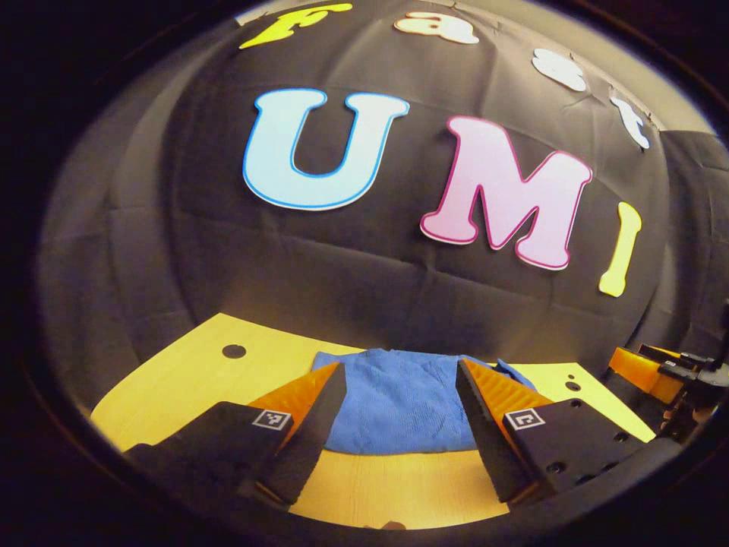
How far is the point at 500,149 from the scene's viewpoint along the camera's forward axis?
328mm

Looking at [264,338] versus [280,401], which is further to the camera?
[264,338]

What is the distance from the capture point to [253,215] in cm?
46.0

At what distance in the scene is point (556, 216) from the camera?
1.149 ft

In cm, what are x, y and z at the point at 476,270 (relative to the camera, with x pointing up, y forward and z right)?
(0.9, 44.0, 21.9)

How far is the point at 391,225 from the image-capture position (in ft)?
1.378

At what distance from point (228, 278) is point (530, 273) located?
69.6cm

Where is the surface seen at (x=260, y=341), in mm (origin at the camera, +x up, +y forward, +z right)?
(-178, 518, -251)

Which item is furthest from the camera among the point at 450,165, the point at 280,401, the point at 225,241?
the point at 225,241

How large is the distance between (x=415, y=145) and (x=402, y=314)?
38.4 centimetres

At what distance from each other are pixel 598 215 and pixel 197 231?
94.4 cm

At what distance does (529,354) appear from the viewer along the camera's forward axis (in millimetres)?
500

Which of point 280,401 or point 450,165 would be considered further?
point 450,165

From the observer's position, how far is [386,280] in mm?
478

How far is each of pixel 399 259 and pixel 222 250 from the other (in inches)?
16.42

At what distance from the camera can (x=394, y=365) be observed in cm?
45.7

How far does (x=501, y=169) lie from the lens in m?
0.344
